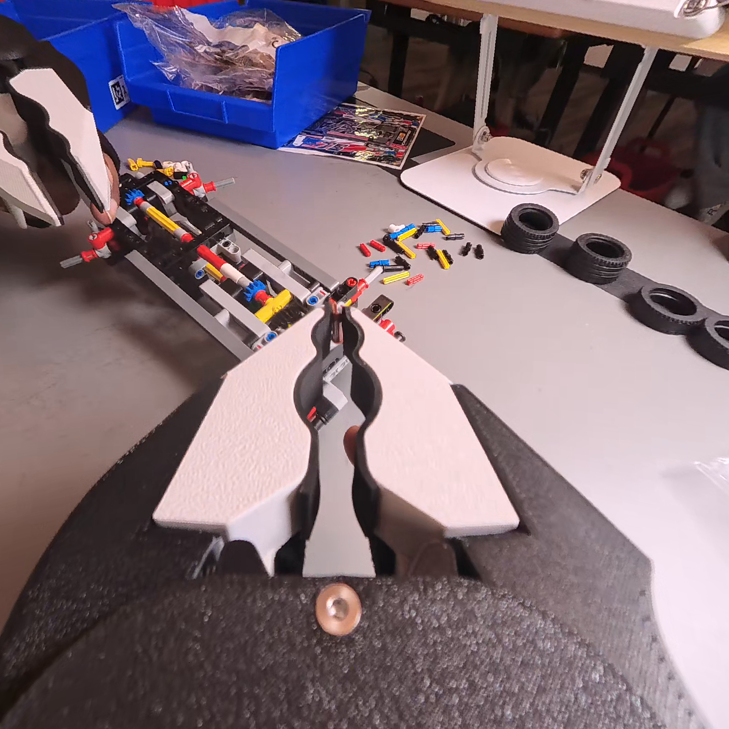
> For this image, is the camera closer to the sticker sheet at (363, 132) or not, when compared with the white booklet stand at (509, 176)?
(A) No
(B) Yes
(A) No
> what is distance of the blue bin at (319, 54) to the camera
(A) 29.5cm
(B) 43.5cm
(B) 43.5cm
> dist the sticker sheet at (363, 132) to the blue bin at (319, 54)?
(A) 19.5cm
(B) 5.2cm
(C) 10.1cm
(C) 10.1cm
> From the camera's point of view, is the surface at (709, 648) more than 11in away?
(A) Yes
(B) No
(B) No
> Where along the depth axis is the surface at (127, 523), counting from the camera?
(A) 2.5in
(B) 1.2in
(A) 2.5in
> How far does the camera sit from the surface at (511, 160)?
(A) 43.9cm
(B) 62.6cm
(A) 43.9cm
